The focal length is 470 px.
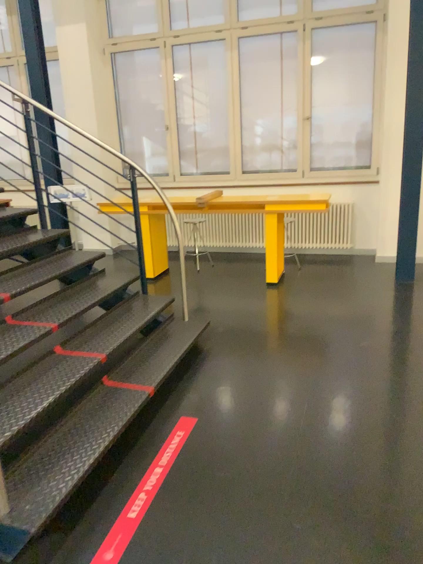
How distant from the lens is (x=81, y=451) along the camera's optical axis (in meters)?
2.06

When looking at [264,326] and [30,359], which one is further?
[264,326]

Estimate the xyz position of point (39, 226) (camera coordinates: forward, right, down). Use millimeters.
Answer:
(3742, -1368, -391)

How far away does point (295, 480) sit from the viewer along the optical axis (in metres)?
2.08

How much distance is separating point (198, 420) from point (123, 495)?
642 millimetres

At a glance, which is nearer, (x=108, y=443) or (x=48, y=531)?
(x=48, y=531)

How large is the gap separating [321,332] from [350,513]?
6.06 ft

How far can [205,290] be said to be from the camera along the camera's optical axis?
469 cm

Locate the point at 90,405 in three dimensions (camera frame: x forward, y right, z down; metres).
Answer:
(2.47, -0.64, 0.69)

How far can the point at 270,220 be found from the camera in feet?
15.5

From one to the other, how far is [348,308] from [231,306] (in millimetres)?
1030

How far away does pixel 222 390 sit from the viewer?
9.45 feet

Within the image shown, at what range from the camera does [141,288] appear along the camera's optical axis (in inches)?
148

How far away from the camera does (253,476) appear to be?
212cm

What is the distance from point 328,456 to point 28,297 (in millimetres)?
1995

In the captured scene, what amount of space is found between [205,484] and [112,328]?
130 cm

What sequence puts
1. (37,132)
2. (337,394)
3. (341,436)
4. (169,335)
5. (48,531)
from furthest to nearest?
(37,132)
(169,335)
(337,394)
(341,436)
(48,531)

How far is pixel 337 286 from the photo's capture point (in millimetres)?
4680

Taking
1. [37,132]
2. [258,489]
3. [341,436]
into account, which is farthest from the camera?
[37,132]

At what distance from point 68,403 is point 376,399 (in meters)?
1.71

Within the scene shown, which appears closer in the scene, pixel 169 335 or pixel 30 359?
pixel 30 359

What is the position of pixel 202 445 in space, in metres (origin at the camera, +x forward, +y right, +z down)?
(2.37, -0.04, 0.86)

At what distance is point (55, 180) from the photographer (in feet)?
12.7
